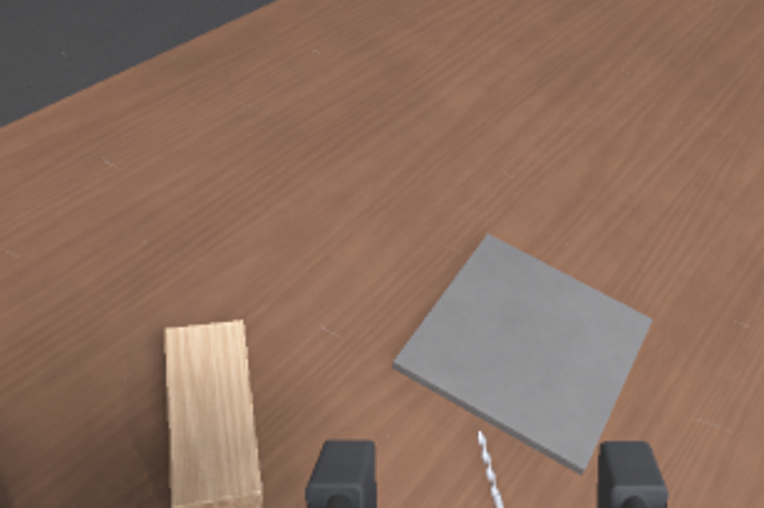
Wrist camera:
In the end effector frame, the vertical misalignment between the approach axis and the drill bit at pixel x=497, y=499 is 13.3 centimeters down.
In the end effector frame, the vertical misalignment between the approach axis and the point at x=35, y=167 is 0.3 centimeters up.
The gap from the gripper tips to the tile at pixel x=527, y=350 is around 28.8 centimeters.
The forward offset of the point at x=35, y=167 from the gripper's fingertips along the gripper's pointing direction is 31.9 centimeters.
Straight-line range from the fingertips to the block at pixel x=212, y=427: 23.6 centimeters.
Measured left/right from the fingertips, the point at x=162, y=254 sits 17.6 centimeters left.
